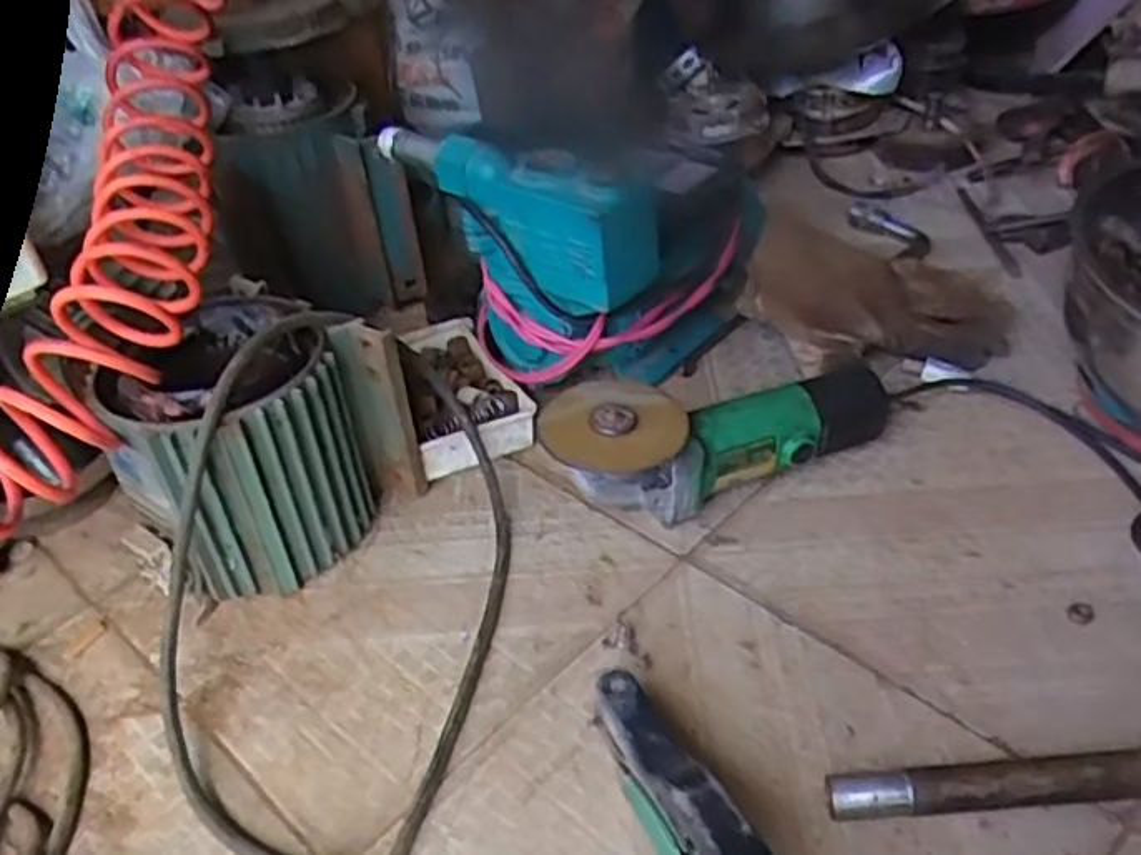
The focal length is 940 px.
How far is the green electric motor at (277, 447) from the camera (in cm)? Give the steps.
Opposite edges: (136, 507), (394, 343)
Physical size ≈ 22.0 cm
Size in pixels = √((394 − 136)² + (507 − 343)²) = 306 px
Depth = focal length × physical size / size in pixels = 940 × 22.0 / 306 = 67.6 cm
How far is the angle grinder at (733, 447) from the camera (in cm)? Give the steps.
Opposite edges: (537, 438), (889, 414)
Physical size ≈ 25.4 cm
Size in pixels = √((889 − 537)² + (438 − 414)²) = 353 px
Depth = focal length × physical size / size in pixels = 940 × 25.4 / 353 = 67.6 cm
